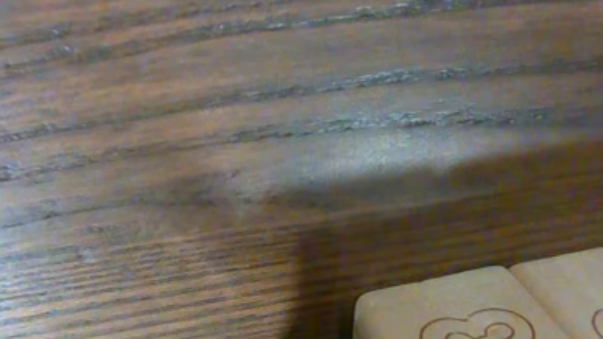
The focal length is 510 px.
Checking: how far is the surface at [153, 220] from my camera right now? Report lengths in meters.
Around 0.072 meters.
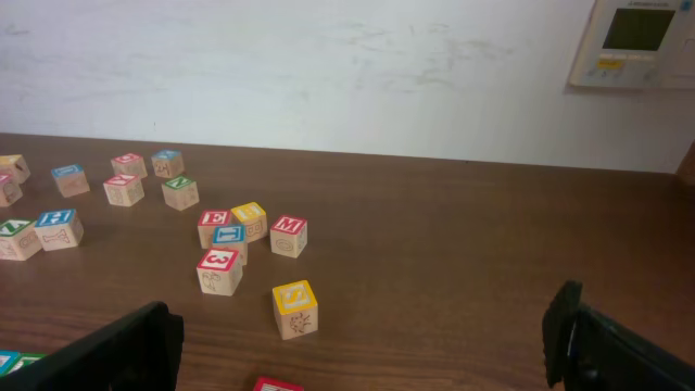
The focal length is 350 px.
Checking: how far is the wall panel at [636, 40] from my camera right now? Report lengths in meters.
Around 0.498 meters.
